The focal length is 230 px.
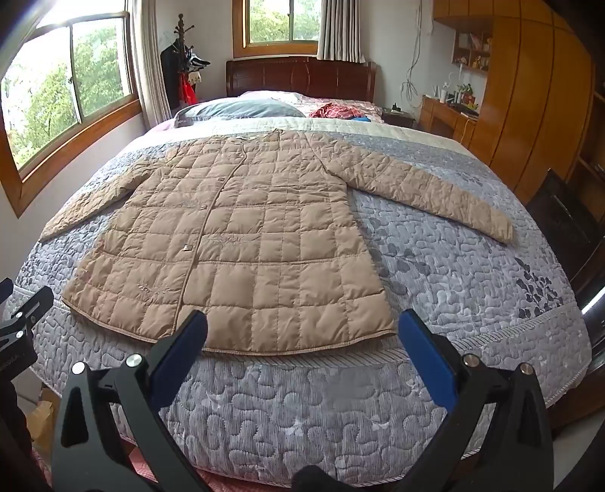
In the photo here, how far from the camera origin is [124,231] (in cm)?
32.3

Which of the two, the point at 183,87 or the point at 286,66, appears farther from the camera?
the point at 286,66

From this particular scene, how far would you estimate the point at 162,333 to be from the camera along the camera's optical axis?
0.219 metres

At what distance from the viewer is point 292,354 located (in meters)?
0.233

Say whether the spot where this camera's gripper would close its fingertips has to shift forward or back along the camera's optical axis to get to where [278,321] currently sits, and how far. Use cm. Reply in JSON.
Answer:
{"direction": "forward", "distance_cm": 11.4}

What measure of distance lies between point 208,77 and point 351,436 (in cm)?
321.7

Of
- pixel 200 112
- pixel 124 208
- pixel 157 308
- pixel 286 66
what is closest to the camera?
pixel 157 308

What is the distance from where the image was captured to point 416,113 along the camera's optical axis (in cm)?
237.9

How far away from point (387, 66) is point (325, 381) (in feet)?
10.194

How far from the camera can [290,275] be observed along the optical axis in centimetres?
28.5

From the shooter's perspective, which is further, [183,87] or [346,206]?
[183,87]

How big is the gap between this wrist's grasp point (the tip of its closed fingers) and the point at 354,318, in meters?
0.129

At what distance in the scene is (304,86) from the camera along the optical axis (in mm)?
2208

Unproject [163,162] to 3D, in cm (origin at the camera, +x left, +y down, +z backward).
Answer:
(36.4, -22.4, -49.2)

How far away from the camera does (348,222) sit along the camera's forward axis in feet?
1.115

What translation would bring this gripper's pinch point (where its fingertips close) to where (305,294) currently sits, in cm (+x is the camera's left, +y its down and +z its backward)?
(-0.2, 1.7, -13.6)

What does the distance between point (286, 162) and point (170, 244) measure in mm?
297

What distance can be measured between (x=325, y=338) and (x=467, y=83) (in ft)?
11.209

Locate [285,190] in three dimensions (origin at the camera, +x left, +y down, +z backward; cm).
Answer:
(3.1, -10.1, -40.0)

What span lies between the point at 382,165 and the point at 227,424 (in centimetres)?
54.6

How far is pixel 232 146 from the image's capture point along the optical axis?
543mm

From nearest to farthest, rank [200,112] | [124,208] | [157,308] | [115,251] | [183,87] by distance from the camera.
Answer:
[157,308]
[115,251]
[124,208]
[200,112]
[183,87]

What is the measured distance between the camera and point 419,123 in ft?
7.906

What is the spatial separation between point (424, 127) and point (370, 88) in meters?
0.840

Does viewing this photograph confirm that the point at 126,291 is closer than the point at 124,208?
Yes

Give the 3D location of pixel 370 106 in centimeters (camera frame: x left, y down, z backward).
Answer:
(-75.0, -156.6, -213.4)

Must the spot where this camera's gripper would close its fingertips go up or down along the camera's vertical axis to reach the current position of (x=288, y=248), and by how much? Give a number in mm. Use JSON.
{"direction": "up", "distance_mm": 36}
